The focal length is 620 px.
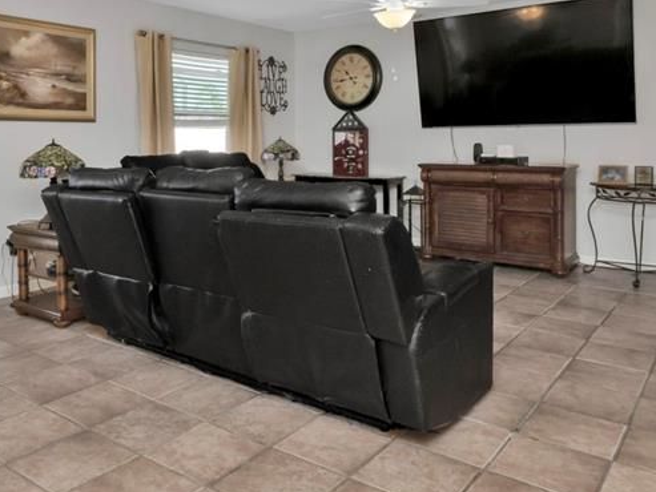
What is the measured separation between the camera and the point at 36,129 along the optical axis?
15.9ft

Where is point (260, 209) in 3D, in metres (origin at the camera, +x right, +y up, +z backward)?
(-0.30, 0.16, -2.64)

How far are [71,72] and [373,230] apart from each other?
12.6 feet

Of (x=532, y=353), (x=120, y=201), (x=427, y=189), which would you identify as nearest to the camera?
(x=120, y=201)

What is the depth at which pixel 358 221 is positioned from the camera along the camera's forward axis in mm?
2340

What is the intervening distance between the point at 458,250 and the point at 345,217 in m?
3.99

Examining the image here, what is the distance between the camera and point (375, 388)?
2.65 metres

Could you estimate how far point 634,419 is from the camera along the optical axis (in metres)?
2.98

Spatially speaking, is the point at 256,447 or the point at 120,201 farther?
the point at 120,201

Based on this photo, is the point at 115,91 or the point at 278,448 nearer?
the point at 278,448

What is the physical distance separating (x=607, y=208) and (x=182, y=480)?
503 cm

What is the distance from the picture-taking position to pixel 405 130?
7.05 meters

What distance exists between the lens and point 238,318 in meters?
3.07

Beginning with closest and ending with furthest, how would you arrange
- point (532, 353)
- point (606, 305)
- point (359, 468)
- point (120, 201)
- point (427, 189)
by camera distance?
point (359, 468) → point (120, 201) → point (532, 353) → point (606, 305) → point (427, 189)

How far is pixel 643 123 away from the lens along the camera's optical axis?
5.77 meters

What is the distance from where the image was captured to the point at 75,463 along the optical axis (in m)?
2.41

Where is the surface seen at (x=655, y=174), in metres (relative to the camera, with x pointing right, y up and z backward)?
(2.85, 0.66, -5.78)

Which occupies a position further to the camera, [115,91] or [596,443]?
[115,91]

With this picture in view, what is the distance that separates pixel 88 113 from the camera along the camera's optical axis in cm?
517

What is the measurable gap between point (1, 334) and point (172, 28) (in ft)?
11.4

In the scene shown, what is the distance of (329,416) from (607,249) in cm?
421

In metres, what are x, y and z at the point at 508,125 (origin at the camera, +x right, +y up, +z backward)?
(1.79, 1.24, -6.38)

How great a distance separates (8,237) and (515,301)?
396cm
